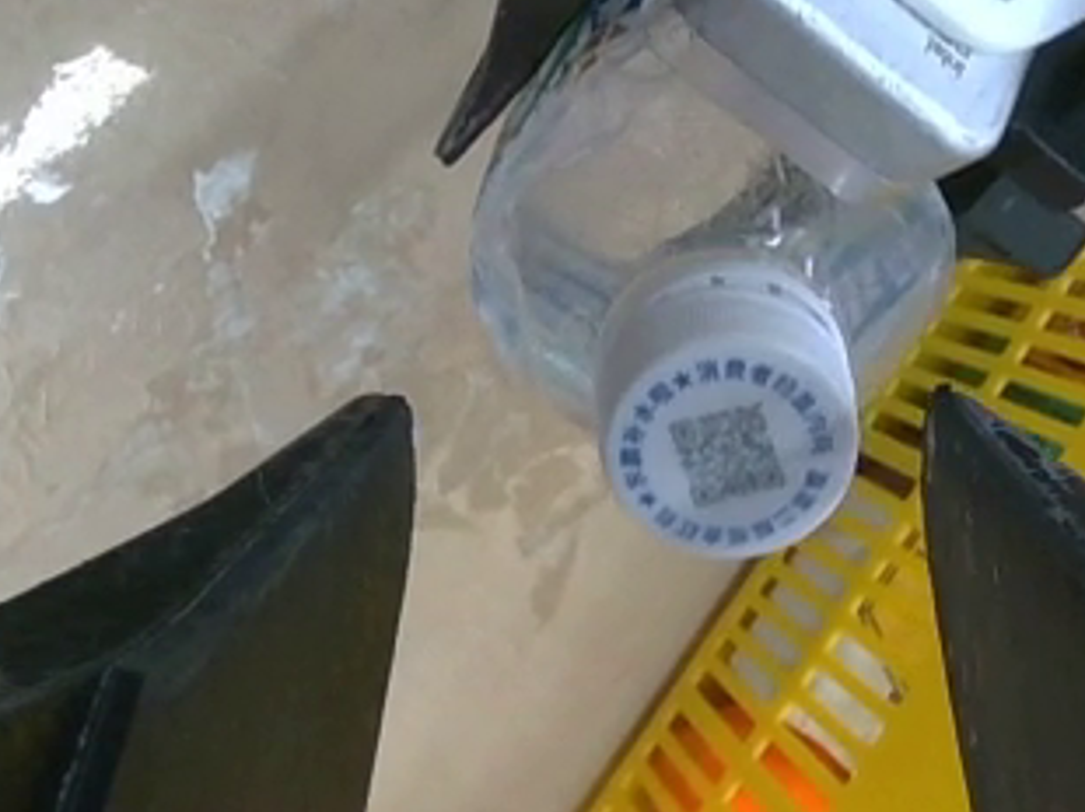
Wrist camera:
**Question:** Is a left pan the correct fix for the white cap at pixel column 722, row 393 being off-centre?
**Answer:** No.

**Question:** Scanning this image left to right, as in English, would you reach the white cap at pixel column 722, row 393 before or after the centre?
**Answer:** After.

